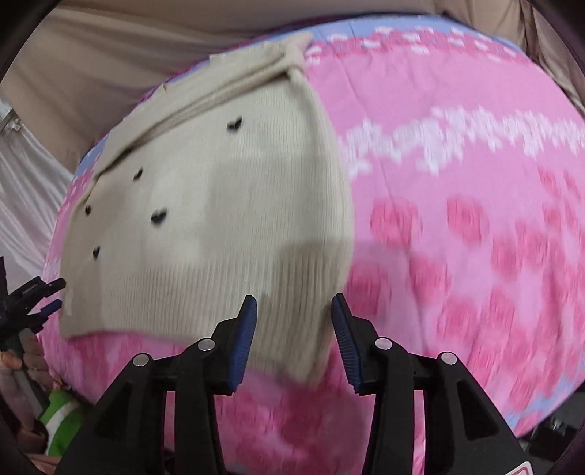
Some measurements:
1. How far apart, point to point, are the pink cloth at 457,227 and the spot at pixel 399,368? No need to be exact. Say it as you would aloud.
thirteen centimetres
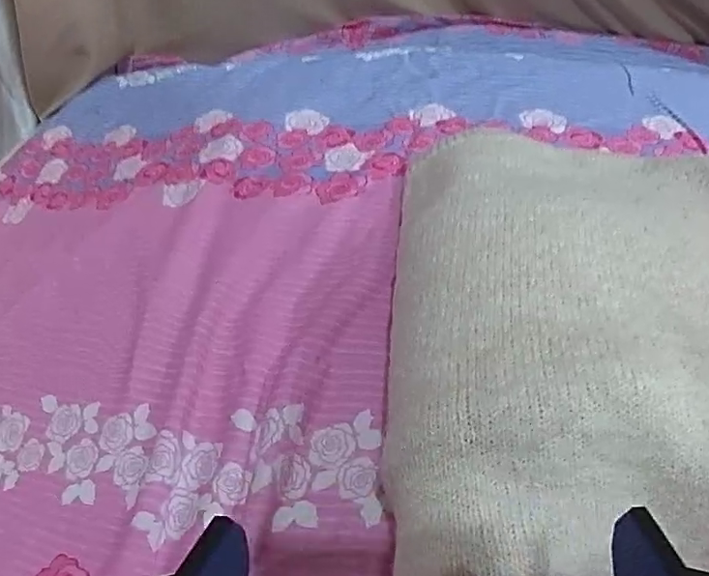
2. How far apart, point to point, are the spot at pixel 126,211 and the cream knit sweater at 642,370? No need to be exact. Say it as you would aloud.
thirty-eight centimetres
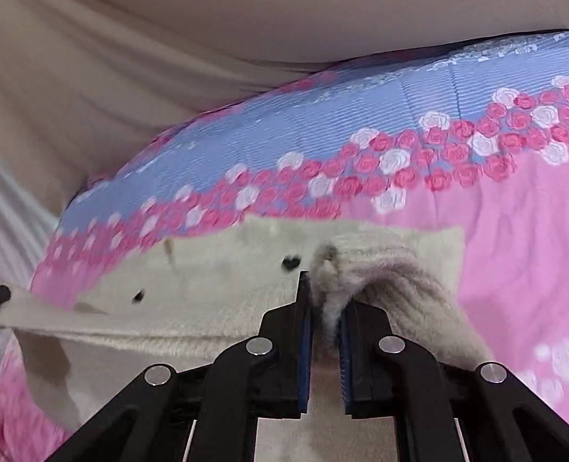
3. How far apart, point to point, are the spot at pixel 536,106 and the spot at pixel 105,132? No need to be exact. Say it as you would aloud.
eighty-six centimetres
